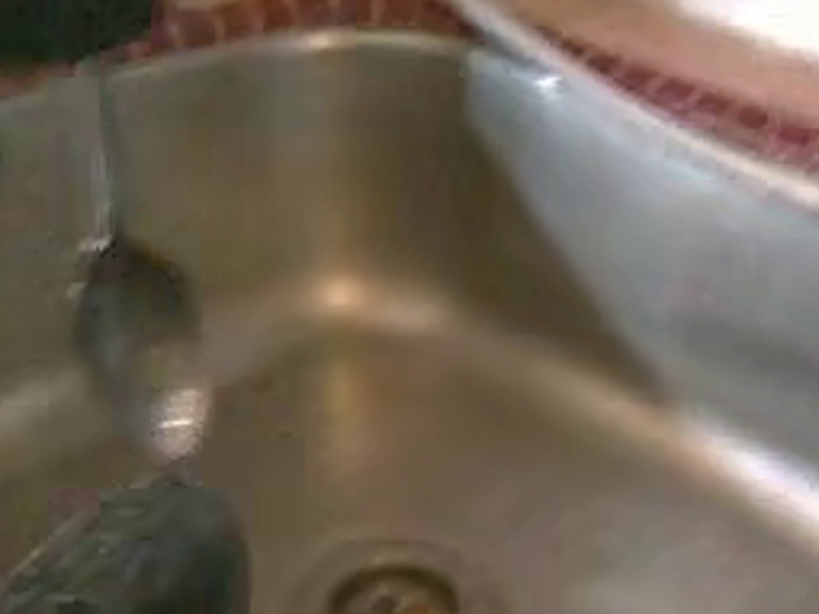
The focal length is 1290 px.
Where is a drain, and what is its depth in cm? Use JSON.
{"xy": [387, 609], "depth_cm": 50.5}
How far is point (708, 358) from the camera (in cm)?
53.9
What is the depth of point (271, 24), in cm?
56.8
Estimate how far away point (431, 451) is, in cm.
58.1
